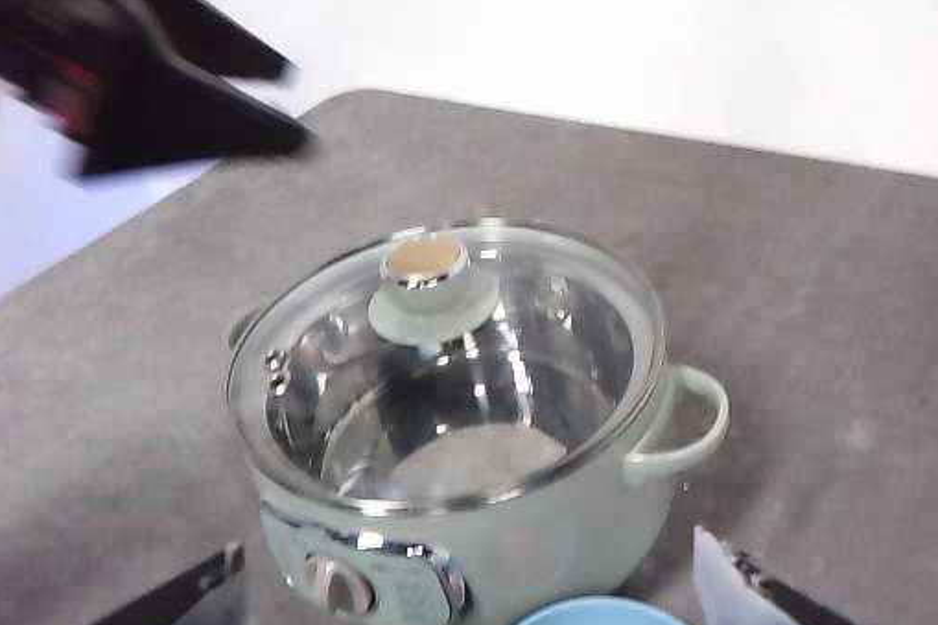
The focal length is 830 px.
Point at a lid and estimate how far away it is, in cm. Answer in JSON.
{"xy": [448, 367], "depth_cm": 56.2}
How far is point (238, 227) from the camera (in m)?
0.869
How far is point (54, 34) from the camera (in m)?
0.296
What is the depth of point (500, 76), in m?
0.974
